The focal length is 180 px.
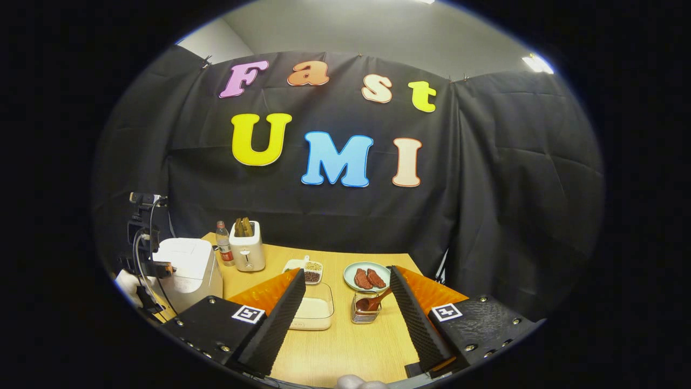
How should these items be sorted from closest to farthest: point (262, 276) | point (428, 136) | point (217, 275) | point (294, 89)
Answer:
point (217, 275) → point (262, 276) → point (294, 89) → point (428, 136)

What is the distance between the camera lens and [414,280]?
11.5 cm

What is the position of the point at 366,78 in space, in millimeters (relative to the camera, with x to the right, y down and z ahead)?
(120, -816, 814)

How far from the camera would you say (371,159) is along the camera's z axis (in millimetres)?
870

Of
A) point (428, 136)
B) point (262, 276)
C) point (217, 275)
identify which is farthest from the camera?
point (428, 136)

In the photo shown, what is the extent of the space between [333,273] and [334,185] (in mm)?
470

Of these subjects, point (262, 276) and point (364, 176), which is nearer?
point (262, 276)

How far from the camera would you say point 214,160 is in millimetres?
699

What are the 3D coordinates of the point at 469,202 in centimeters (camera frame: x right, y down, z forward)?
(68.1, 2.8, 79.8)

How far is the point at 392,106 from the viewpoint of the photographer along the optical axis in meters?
0.85

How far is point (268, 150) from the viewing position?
0.76m

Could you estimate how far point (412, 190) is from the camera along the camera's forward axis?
0.92 meters

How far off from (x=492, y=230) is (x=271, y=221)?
1.15 meters

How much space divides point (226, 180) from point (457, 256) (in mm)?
1326

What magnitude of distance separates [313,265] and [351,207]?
381 mm

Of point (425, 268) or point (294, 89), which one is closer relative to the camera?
point (294, 89)

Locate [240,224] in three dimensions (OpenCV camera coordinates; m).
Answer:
(-0.407, 0.115, 0.571)

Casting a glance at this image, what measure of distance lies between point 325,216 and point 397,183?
42.7 cm

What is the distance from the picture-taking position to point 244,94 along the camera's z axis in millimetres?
661

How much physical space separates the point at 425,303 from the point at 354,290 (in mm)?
559

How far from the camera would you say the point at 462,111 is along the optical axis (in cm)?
87.8

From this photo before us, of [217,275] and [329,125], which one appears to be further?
[329,125]

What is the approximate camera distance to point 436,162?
3.023ft
